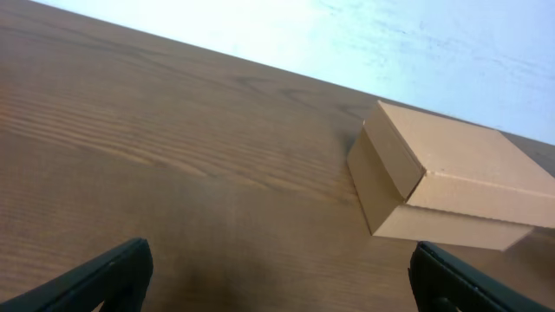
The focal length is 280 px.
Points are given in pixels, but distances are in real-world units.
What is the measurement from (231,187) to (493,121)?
680 millimetres

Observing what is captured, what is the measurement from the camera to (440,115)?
0.658 m

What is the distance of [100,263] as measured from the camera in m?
0.074

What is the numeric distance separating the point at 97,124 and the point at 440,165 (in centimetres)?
37.5

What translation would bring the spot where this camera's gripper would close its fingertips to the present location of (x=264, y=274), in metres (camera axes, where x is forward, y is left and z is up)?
(0.154, 0.012, -0.071)

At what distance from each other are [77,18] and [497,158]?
27.61 inches

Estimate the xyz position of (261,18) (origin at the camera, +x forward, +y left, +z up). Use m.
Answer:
(0.531, 0.035, 0.262)

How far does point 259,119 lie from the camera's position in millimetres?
432

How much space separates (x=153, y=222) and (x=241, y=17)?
0.426 metres

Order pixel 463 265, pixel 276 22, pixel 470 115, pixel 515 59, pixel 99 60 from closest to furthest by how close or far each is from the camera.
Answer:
pixel 463 265 → pixel 99 60 → pixel 276 22 → pixel 515 59 → pixel 470 115

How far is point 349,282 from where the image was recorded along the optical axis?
267mm

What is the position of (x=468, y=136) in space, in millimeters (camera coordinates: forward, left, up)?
(345, -233, 25)

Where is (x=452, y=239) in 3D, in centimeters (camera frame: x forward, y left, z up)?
(33.3, -20.5, -9.9)

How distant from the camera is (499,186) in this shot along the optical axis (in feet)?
0.870

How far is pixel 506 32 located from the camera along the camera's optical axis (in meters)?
0.541

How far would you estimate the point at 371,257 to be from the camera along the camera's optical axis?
295mm

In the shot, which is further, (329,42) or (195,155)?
(329,42)

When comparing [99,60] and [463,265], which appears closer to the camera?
[463,265]

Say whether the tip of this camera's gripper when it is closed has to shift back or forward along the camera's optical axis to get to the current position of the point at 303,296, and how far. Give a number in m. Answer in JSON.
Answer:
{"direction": "forward", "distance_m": 0.149}

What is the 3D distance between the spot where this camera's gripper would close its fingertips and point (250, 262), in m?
0.172

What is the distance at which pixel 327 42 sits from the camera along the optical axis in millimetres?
558

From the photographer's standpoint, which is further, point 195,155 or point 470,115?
point 470,115

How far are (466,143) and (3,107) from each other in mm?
527

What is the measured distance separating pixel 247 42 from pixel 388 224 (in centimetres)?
43.6

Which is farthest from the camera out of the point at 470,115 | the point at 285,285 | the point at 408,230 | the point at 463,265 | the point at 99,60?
the point at 470,115

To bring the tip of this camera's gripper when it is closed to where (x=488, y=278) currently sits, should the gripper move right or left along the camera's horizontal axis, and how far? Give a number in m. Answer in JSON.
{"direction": "right", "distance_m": 0.053}

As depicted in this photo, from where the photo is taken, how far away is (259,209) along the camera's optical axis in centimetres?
30.2
